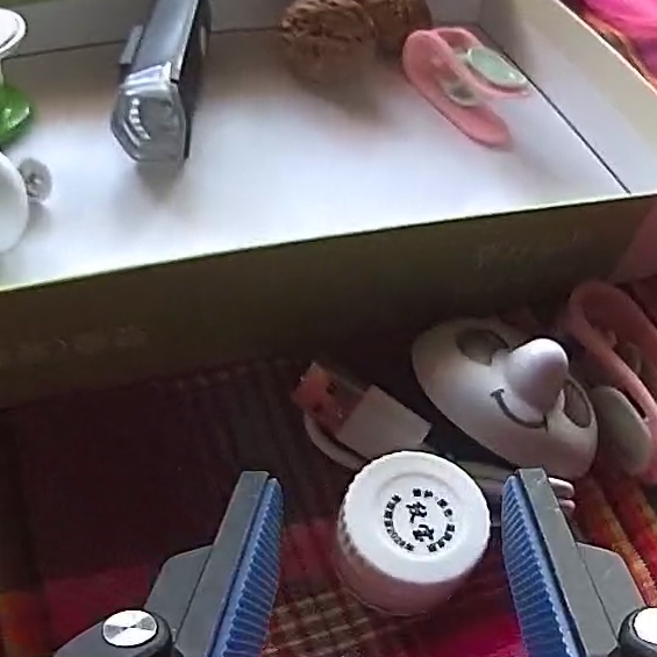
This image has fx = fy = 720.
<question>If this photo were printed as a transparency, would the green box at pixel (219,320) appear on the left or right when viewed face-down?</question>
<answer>right</answer>
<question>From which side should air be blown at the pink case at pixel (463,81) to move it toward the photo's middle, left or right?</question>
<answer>right</answer>
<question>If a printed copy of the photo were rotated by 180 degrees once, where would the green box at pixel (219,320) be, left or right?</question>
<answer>right</answer>
